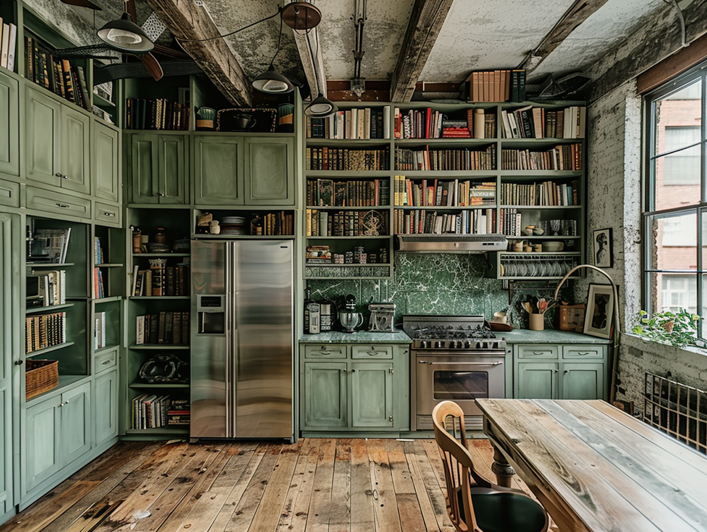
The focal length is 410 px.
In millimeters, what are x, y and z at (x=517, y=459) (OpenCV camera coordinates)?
(724, 855, 1804)

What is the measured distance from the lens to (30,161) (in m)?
2.67

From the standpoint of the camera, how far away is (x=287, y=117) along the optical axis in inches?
152

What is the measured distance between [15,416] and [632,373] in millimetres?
4649

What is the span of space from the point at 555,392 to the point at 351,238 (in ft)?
8.02

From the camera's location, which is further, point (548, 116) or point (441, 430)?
point (548, 116)

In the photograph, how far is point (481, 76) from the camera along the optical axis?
13.4 feet

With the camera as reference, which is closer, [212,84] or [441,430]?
[441,430]

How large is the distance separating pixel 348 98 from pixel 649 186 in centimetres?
294

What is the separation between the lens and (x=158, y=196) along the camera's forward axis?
3.80m

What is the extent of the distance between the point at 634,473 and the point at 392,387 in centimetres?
242

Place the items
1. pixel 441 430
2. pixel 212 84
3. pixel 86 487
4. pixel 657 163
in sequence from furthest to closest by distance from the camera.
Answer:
pixel 212 84 > pixel 657 163 > pixel 86 487 > pixel 441 430

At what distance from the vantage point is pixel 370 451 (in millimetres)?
3594

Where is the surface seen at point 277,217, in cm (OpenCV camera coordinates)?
(-73, -46, 390)

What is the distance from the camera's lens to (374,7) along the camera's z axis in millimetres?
3018

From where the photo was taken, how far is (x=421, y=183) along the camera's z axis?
14.0 ft

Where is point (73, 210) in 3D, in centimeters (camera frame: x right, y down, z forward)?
(-211, -42, 308)

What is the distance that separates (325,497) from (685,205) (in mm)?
3463

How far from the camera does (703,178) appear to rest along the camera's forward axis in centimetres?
296

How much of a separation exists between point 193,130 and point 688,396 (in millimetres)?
4411

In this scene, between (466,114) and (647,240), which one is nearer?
(647,240)

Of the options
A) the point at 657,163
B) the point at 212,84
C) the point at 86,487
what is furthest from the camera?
the point at 212,84

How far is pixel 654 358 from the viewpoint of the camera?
129 inches
